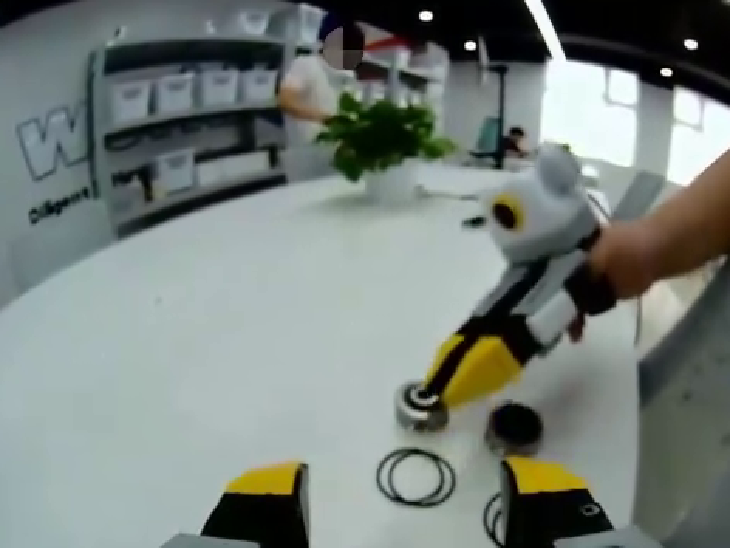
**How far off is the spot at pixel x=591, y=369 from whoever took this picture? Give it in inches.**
Roughly 10 inches from the viewpoint.

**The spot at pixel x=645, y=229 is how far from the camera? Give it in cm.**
19 centimeters or so.

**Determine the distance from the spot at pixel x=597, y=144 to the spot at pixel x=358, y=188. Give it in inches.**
Around 186 inches.

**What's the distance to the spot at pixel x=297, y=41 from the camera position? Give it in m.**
2.13 meters, roughly.

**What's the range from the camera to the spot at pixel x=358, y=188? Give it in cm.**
That's 115 centimeters.

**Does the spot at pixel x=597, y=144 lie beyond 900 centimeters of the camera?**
No

